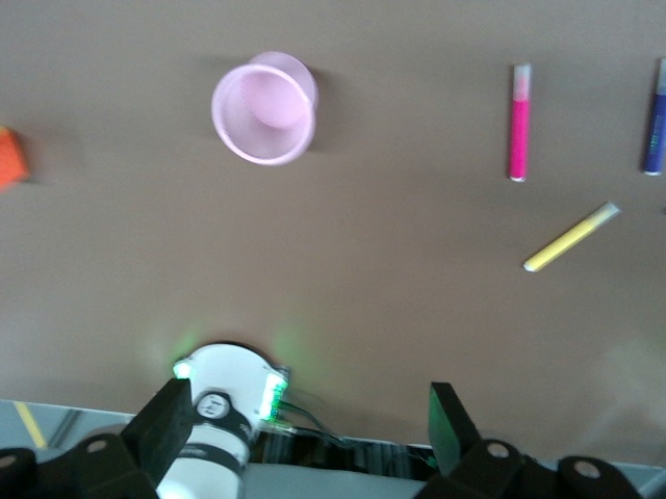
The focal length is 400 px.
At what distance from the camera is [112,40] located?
0.420 m

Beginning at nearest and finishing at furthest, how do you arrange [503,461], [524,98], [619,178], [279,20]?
[503,461] < [279,20] < [524,98] < [619,178]

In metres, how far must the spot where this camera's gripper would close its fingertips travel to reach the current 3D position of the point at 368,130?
0.368

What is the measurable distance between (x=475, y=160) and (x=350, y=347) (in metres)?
0.358

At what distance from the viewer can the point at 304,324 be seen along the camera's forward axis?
2.116 feet

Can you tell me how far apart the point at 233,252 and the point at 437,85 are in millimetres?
339

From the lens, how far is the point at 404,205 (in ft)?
1.704

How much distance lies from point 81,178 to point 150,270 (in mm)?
155

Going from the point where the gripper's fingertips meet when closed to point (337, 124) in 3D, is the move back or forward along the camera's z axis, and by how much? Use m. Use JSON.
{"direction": "forward", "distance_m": 0.299}

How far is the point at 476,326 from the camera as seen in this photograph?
0.637 meters

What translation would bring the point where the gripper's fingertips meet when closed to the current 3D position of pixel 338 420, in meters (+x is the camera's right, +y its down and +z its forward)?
(0.016, 0.266, 0.627)

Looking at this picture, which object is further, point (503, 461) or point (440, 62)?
point (440, 62)

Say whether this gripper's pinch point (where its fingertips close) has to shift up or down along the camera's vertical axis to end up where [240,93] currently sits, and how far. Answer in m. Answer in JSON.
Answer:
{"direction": "up", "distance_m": 0.234}

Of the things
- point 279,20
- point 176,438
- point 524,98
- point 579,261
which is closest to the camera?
point 176,438

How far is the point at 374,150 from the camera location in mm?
480

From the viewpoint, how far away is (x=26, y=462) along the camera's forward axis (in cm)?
9.8

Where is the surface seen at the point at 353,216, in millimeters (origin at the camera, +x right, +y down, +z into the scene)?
(23, -49, 531)

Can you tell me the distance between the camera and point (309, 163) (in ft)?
1.613

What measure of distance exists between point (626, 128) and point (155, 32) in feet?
1.734

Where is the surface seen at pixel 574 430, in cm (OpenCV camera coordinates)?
(47.1, 34.9, 78.7)

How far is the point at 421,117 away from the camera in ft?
1.499

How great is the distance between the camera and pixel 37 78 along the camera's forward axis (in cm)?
44.4

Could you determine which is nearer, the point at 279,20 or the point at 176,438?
the point at 176,438

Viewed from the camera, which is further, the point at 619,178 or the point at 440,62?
the point at 619,178

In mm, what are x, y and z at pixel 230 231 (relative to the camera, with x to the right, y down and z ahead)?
(-144, -31, 550)

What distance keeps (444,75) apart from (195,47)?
10.50 inches

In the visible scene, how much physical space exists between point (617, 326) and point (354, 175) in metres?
0.488
